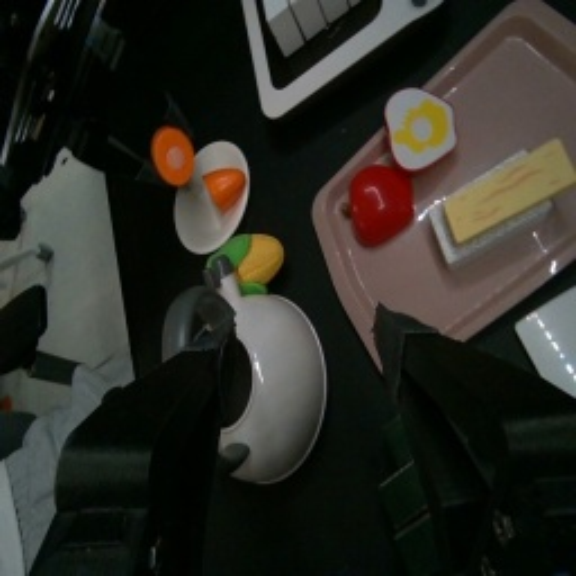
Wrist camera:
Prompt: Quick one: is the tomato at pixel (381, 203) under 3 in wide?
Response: Yes.

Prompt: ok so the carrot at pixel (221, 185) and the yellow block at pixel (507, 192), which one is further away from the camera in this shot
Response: The carrot.

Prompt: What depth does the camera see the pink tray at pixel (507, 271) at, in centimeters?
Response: 25.0 cm.

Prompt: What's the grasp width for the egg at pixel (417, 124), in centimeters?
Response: 4.7 cm.

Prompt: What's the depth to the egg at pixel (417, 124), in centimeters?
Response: 27.7 cm.

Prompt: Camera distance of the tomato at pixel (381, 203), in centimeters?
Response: 28.2 cm.

